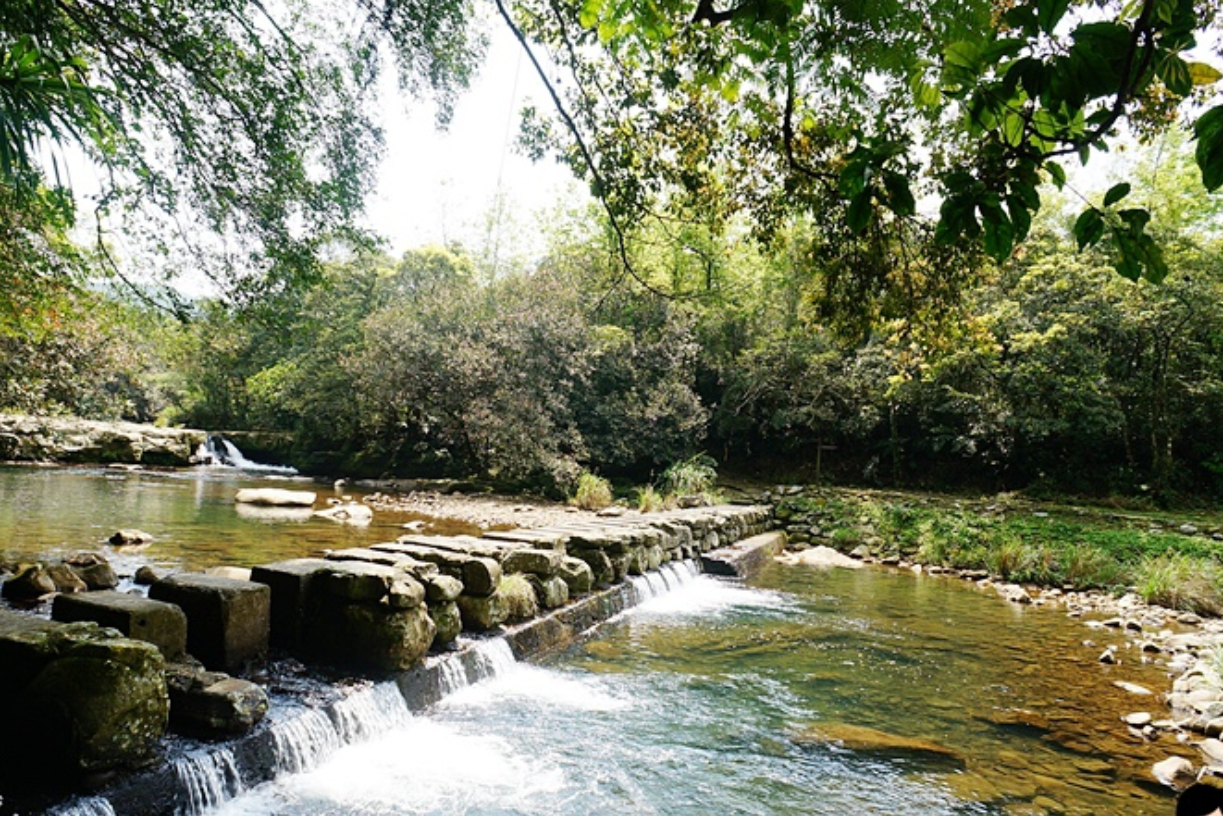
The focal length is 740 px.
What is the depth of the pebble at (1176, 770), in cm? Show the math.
Endpoints: (1155, 780), (1191, 762)
Actual span ≈ 24.7 cm
Span in the image = √((1191 - 1155)² + (780 - 762)²) = 40 px
Distance from the camera = focal length · actual span / span in the image = 740 · 24.7 / 40 = 456.9 cm
